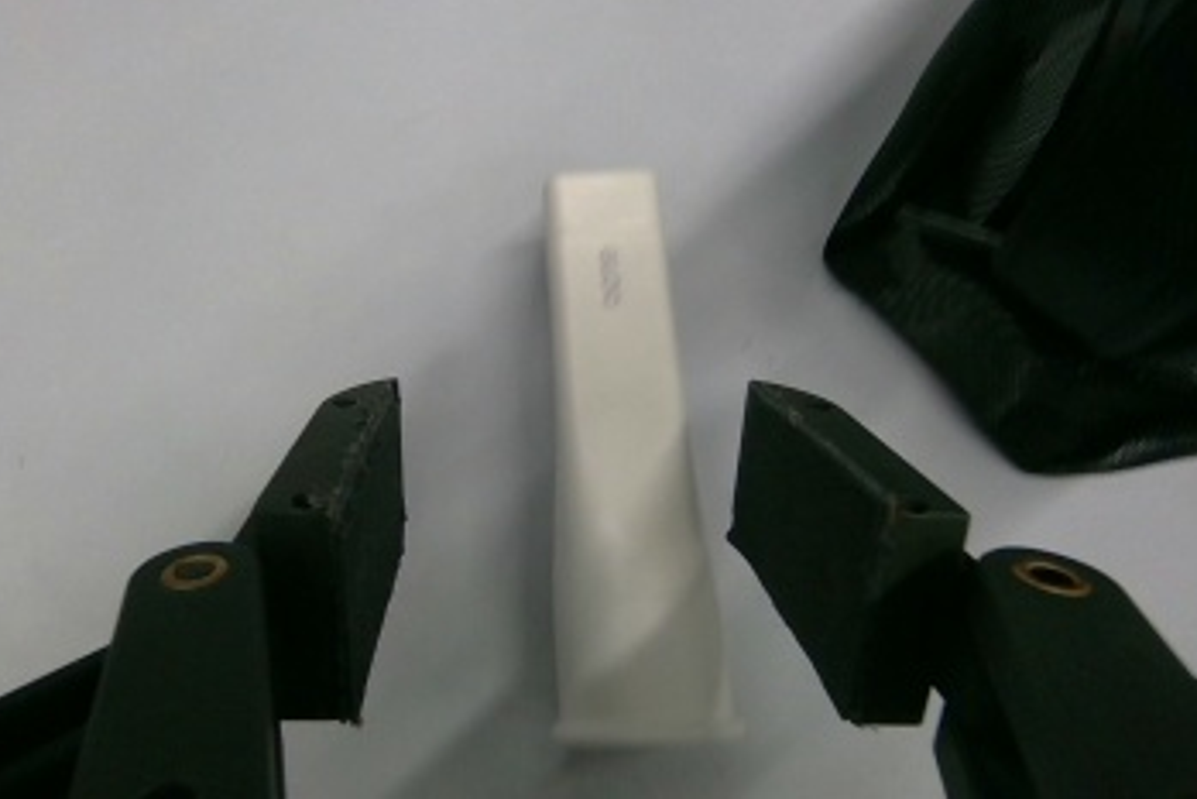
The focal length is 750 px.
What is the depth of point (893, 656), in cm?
7.3
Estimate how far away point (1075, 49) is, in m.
0.084
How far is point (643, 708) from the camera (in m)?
0.094
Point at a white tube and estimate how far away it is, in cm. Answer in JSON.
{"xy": [636, 612], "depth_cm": 9.7}
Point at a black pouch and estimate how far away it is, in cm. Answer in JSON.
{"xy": [1030, 241], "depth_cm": 8.9}
